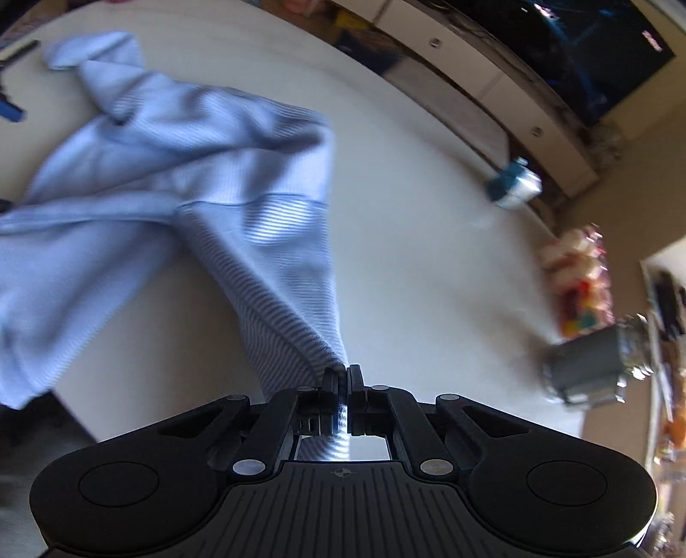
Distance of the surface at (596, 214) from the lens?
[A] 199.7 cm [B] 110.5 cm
B
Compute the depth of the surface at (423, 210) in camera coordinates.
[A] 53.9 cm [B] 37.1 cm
B
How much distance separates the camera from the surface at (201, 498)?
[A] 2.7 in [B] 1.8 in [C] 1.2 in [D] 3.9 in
B
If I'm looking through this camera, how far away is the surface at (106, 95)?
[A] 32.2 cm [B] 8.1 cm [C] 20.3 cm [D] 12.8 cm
C
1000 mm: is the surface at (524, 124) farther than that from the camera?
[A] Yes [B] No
A
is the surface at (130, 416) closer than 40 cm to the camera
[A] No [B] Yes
B
